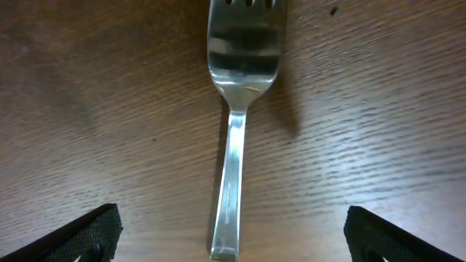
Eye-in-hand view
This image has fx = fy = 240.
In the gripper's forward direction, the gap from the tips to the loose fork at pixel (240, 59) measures 16 mm.
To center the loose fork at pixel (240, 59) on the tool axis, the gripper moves 4 mm right and 59 mm up.
